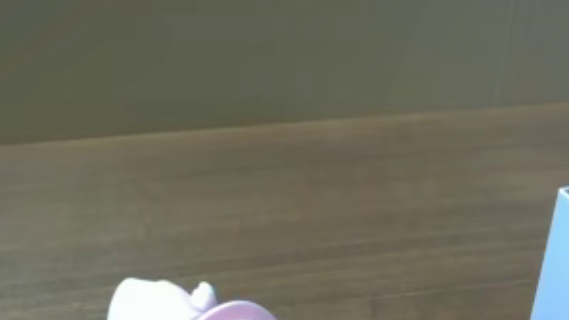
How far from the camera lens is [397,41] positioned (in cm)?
60.5

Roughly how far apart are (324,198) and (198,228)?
104 mm

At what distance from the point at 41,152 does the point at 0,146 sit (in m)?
0.049

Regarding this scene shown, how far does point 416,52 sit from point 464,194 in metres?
0.176

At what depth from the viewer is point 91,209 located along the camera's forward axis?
49.3 centimetres

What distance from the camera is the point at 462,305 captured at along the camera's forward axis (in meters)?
0.374

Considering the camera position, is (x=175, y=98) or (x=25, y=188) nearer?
(x=25, y=188)

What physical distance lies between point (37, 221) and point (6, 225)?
0.94 inches

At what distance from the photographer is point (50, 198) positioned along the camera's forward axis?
1.680ft

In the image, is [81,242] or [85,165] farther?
[85,165]

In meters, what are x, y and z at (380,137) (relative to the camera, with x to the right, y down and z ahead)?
(0.088, -0.021, 0.590)

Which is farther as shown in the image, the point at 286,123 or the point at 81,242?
the point at 286,123

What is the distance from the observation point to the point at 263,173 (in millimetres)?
536

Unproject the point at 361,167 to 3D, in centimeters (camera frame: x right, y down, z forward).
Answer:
(6.5, 0.7, 54.0)

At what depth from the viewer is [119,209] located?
1.612ft

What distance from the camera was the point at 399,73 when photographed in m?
0.620

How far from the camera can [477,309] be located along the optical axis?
14.62 inches

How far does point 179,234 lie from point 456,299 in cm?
20.0

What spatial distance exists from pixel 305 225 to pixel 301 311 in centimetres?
9.7

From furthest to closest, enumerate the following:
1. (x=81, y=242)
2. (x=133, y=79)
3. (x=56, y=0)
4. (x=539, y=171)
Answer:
(x=133, y=79)
(x=56, y=0)
(x=539, y=171)
(x=81, y=242)

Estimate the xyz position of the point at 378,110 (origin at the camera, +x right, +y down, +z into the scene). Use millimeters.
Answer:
(93, -49, 635)

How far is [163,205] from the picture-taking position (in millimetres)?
492

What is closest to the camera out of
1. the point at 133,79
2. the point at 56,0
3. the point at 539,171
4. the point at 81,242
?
the point at 81,242
